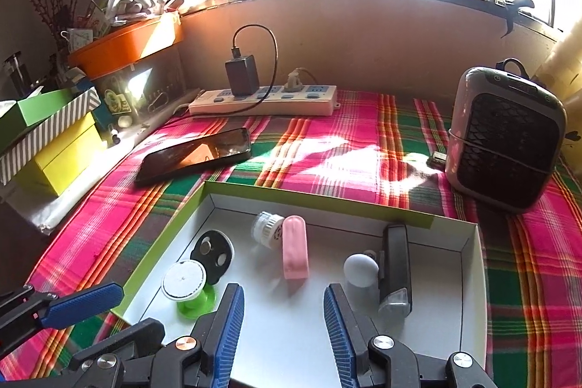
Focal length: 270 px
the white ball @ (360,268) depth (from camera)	18 cm
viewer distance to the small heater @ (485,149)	19 cm
